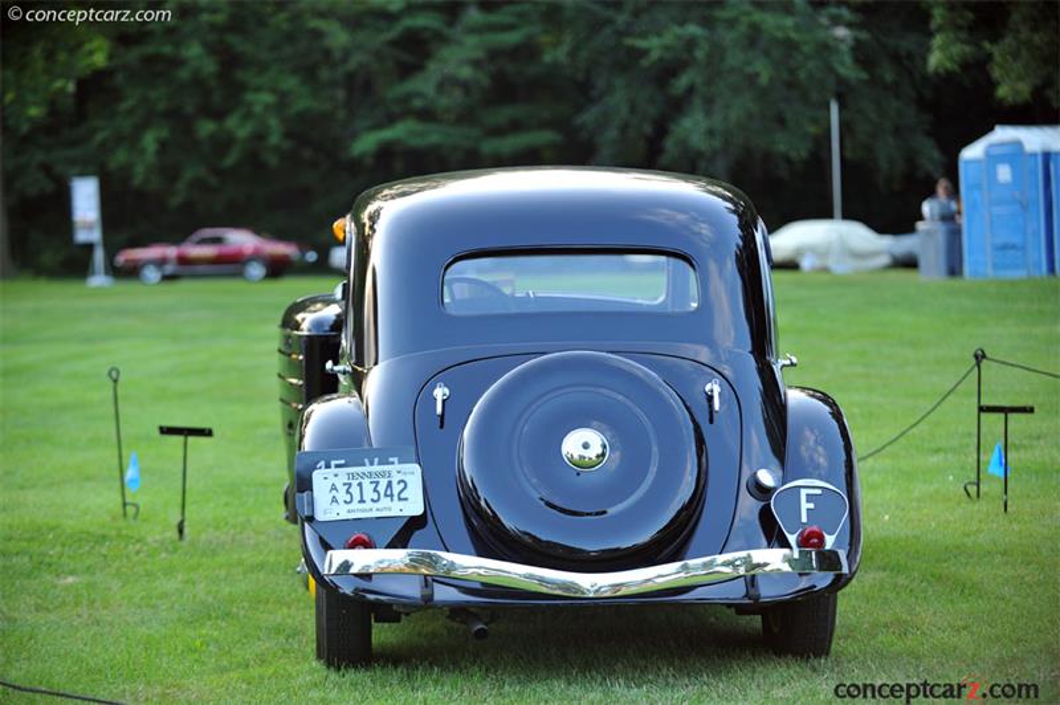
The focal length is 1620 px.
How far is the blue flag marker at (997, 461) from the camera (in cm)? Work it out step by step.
Edge pixels: (1001, 442), (992, 475)
Real size across the view ≈ 18.7 cm
Apparent size = √((1001 - 992)² + (475 - 442)²) = 34 px
Distance from the camera = focal length × real size / apparent size = 1620 × 18.7 / 34 = 891.0 cm
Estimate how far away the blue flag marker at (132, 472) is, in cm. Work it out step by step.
Edge pixels: (133, 451), (132, 493)
Real size across the view ≈ 24.0 cm
Apparent size = √((133 - 132)² + (493 - 451)²) = 42 px
Distance from the camera = focal length × real size / apparent size = 1620 × 24.0 / 42 = 925.7 cm
